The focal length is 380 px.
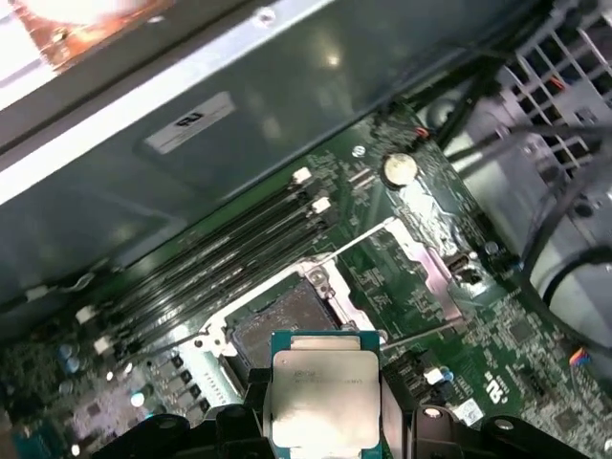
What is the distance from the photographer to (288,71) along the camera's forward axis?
132mm

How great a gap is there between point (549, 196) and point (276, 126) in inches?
7.52

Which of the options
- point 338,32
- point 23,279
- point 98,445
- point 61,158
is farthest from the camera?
point 98,445

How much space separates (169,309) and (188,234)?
47 mm

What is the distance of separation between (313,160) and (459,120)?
100 mm

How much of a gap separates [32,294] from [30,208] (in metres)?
0.09

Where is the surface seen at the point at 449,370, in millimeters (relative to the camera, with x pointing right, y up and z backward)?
(88, -82, -226)

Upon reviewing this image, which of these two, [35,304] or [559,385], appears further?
[559,385]

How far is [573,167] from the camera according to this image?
235 millimetres

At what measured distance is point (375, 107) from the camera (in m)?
0.24

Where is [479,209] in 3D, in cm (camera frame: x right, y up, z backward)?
(10.9, 1.5, -23.4)

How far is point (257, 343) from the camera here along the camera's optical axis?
8.84 inches

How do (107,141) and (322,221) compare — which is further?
(322,221)

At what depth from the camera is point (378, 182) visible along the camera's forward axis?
236 mm

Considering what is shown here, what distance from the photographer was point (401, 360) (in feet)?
0.73

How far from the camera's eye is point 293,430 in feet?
0.48

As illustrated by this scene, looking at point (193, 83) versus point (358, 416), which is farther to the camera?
point (358, 416)

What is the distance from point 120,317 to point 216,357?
6.2 centimetres

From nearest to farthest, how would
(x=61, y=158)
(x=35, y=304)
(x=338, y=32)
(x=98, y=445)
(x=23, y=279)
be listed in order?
(x=61, y=158), (x=338, y=32), (x=23, y=279), (x=35, y=304), (x=98, y=445)

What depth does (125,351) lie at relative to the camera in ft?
0.71

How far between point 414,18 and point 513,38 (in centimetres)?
10.8

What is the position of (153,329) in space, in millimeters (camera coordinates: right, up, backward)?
(-91, -58, -228)

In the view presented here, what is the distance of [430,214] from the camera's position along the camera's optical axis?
0.768 feet
